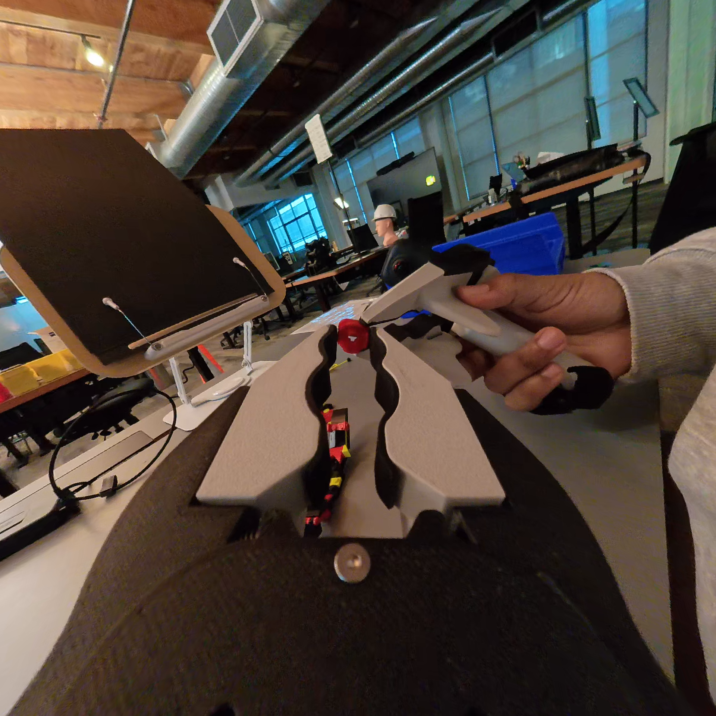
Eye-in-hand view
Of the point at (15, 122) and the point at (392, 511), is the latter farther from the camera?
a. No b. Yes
a
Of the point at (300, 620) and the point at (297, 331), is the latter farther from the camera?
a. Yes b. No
a
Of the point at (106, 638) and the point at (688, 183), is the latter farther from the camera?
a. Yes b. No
a
